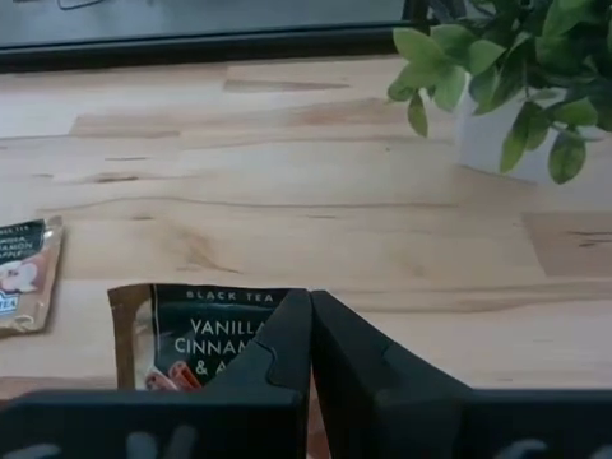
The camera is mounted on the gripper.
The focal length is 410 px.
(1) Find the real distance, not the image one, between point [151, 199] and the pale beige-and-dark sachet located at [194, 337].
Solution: Roughly 7.2 inches in a straight line.
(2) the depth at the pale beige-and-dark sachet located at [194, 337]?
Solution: It's 4.0 inches away.
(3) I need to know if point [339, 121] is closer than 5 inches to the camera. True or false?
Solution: False
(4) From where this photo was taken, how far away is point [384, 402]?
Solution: I'd estimate 2.2 inches.
